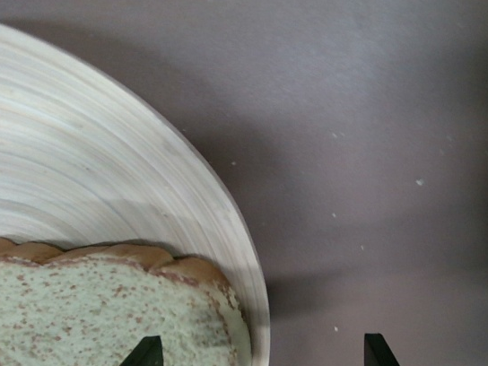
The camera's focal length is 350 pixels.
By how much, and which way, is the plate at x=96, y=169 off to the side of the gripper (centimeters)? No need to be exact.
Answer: The arm's lateral step to align the jaws with the plate at x=96, y=169 is 8 cm left.
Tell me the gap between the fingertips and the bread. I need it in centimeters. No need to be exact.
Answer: The gap from the gripper tips to the bread is around 10 cm.
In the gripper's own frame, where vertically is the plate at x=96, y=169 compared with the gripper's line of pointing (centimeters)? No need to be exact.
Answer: On the wrist cam picture, the plate at x=96, y=169 is away from where the fingers aim, vertically, by 8 cm up.
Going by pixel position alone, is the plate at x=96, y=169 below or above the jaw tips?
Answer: In the image, the plate at x=96, y=169 is above the jaw tips.
